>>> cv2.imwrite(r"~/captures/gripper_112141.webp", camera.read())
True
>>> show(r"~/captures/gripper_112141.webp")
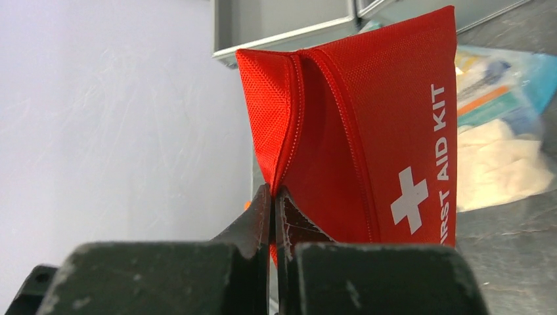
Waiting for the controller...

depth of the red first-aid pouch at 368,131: 12.9 centimetres
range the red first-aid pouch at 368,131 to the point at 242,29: 26.8 centimetres
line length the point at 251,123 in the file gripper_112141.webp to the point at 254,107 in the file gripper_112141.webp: 0.8 centimetres
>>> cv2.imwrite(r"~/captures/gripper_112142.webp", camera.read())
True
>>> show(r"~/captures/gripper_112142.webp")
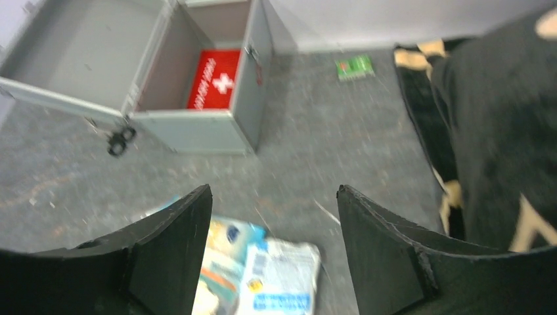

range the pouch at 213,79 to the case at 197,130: 15.7 centimetres
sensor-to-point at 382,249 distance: 8.7 centimetres
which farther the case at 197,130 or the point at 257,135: the point at 257,135
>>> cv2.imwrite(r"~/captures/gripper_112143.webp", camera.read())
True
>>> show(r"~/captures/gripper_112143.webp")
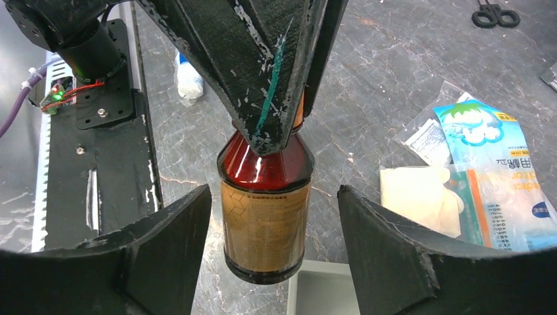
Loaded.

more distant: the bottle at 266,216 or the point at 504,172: the point at 504,172
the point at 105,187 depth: 31.1 centimetres
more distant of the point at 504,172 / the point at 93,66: the point at 93,66
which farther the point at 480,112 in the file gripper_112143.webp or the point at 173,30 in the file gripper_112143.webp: the point at 480,112 in the file gripper_112143.webp
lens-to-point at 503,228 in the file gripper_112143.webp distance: 26.1 centimetres
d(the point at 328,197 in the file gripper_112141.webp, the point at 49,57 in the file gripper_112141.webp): 67.0 centimetres
